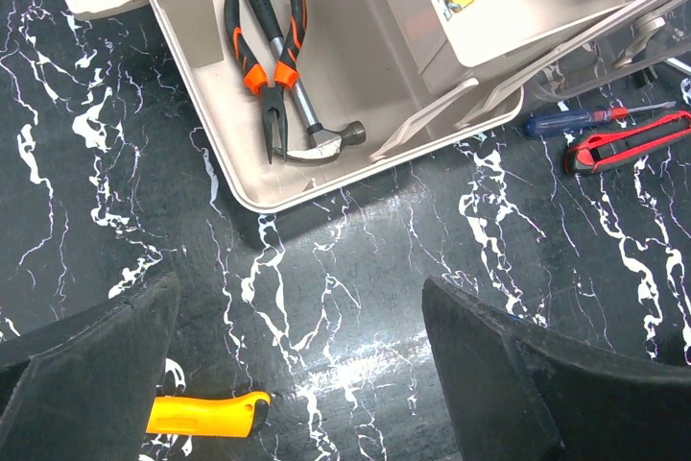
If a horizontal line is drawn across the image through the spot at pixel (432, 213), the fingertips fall below it.
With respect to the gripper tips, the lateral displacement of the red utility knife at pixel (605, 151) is 29.0 cm to the right.
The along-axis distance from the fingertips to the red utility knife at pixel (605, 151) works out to 23.1 cm.
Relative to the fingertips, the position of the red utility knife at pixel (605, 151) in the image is higher.
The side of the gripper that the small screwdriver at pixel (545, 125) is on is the right.
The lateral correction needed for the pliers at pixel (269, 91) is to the left.
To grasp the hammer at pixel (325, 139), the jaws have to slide right.
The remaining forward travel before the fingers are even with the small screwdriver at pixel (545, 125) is 25.0 cm.
